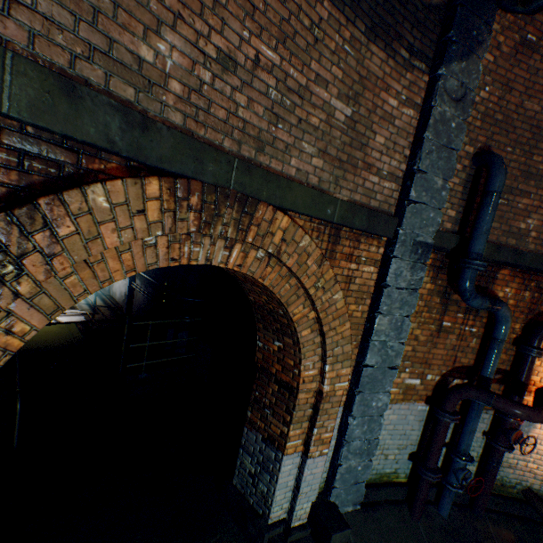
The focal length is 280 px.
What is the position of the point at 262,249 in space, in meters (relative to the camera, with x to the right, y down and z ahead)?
(-0.09, -0.22, 2.89)

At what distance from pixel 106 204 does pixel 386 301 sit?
11.2 feet

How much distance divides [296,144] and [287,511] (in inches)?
195

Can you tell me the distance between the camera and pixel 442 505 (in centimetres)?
472

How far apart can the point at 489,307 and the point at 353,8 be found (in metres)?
4.13

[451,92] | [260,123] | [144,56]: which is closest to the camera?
[144,56]

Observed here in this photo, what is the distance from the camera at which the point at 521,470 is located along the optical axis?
16.4ft

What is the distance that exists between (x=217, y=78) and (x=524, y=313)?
18.5ft

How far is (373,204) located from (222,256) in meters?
2.18

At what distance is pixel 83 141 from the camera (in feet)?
5.15

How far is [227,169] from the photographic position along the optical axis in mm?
2312

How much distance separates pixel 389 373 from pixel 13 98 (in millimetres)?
4637

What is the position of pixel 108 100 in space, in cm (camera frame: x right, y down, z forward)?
(-91, -96, 161)

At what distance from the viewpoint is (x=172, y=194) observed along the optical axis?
1996 millimetres

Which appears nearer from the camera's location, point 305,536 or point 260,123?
point 260,123

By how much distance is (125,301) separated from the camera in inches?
380

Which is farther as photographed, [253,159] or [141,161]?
[253,159]

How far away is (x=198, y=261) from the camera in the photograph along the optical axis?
8.12ft

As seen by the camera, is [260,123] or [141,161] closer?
[141,161]

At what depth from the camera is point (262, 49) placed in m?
2.40

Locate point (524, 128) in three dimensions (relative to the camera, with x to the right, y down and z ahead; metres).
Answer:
(3.75, -2.12, 4.24)

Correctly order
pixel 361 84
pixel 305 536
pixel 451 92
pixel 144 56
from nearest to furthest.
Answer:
pixel 144 56, pixel 361 84, pixel 451 92, pixel 305 536

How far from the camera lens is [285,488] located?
404 centimetres
